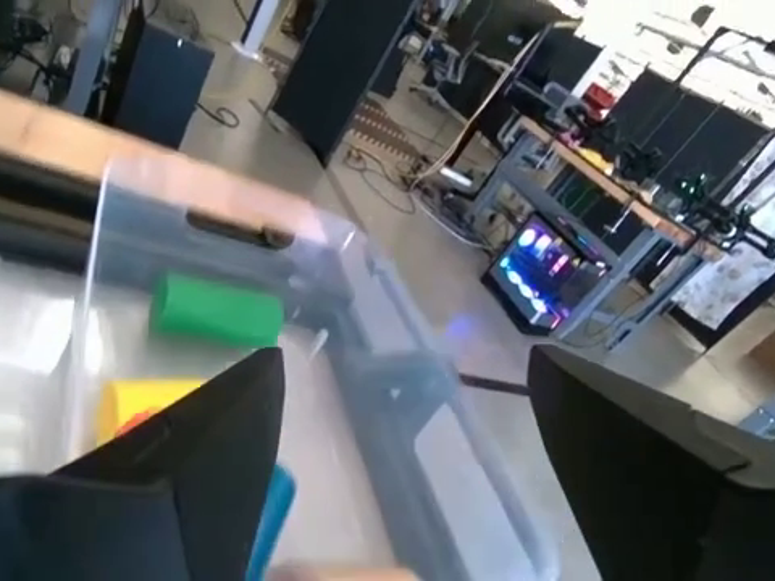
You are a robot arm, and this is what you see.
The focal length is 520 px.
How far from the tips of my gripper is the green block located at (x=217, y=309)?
16.3 centimeters.

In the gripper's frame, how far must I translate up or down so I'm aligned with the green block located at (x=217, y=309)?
Down: 4.1 centimeters.

